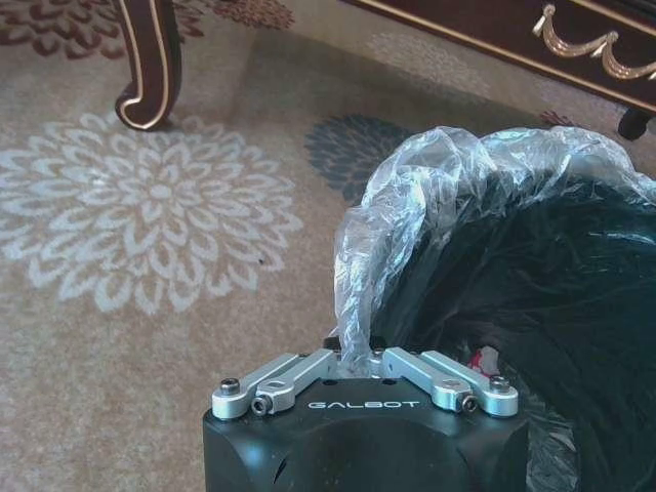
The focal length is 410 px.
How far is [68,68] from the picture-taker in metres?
0.75

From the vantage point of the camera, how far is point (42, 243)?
1.693 ft

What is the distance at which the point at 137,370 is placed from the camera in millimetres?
455

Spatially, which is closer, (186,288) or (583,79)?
(186,288)

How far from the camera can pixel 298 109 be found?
90.5cm

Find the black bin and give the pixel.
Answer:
[544, 308]

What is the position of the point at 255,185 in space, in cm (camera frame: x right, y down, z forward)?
(-12.8, -11.5, 70.3)

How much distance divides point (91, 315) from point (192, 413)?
17.1 cm

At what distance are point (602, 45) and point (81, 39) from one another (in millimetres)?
945

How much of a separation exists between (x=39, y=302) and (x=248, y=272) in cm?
25.3

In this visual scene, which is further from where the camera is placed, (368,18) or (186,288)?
(368,18)

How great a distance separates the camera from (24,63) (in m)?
0.72

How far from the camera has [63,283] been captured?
491 mm

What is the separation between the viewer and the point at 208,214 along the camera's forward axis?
2.068 ft

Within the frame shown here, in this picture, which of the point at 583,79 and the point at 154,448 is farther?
the point at 583,79

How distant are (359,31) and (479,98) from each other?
1.494ft

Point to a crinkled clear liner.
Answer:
(429, 186)

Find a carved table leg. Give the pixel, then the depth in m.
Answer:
(149, 60), 0.622 m

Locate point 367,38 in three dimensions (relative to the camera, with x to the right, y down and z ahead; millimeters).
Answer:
(123, -694, 1312)

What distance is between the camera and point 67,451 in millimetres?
389
